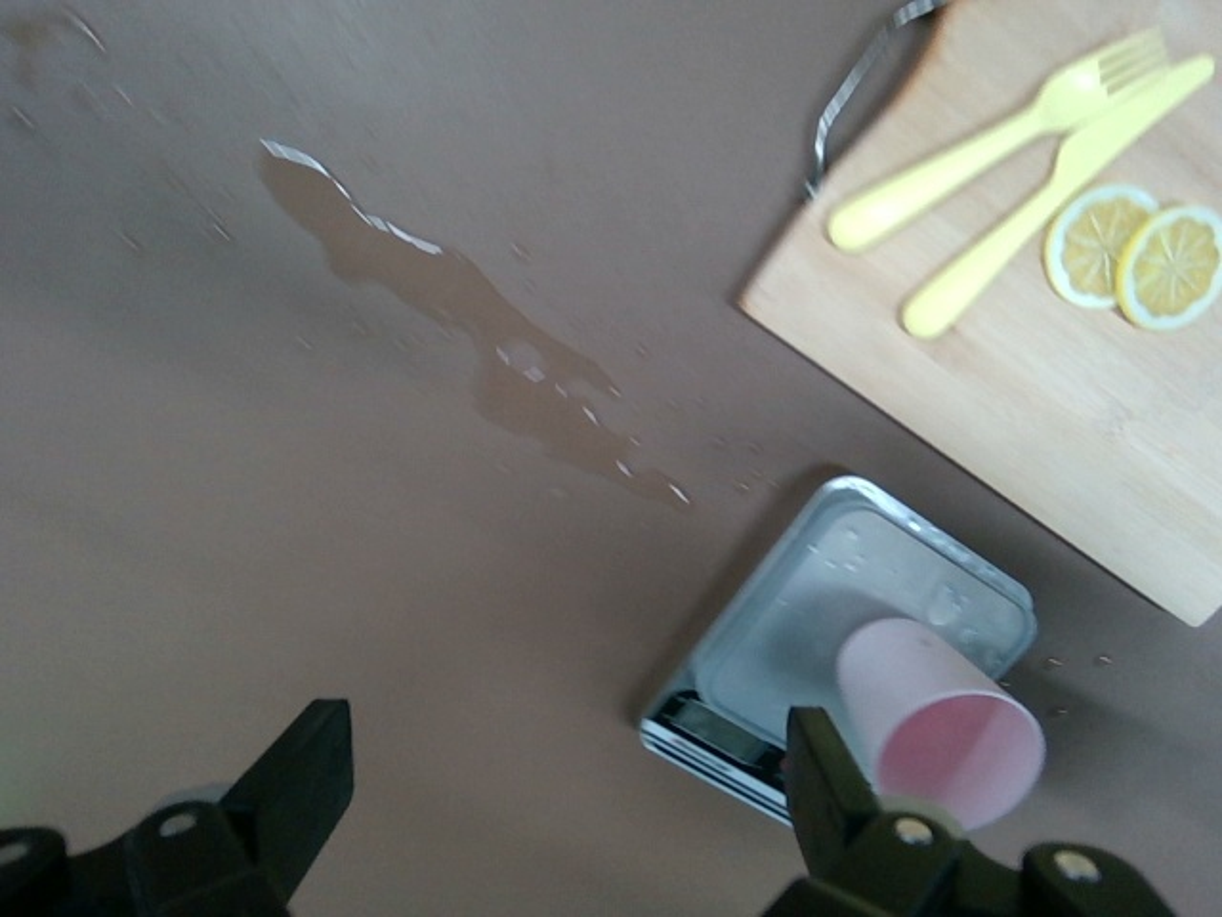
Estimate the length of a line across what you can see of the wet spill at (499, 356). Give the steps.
Actual size ≈ 27.9 cm
Endpoints: (262, 162), (683, 508)
Apparent size = √((683 - 262)² + (508 - 162)²) = 545 px
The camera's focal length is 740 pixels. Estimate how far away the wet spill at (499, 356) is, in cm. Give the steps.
Distance from the camera = focal length × actual size / apparent size = 740 × 27.9 / 545 = 37.9 cm
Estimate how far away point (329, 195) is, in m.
0.366
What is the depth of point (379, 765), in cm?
46.9
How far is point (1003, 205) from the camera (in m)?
0.352
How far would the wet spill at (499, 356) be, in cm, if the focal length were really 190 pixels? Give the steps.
Distance from the camera = focal length × actual size / apparent size = 190 × 27.9 / 545 = 9.7 cm
